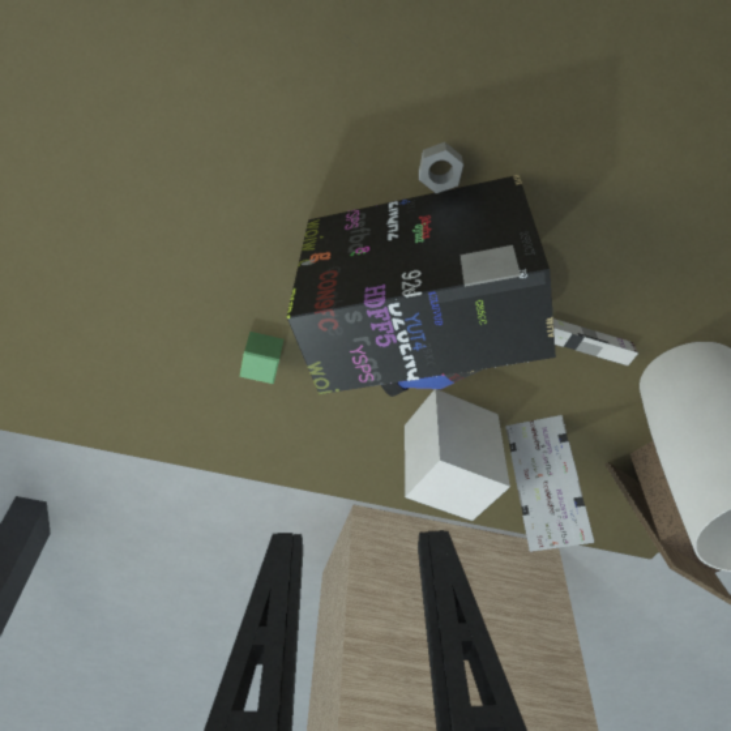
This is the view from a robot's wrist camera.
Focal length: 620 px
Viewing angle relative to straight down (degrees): 42
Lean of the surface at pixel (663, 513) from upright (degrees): 0
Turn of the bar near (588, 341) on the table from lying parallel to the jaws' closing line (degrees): 17
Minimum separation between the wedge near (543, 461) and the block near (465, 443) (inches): 0.6
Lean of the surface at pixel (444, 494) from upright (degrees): 90
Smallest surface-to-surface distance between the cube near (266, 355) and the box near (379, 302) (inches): 2.5
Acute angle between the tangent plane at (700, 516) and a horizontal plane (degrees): 90
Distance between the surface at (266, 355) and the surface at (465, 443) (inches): 7.0
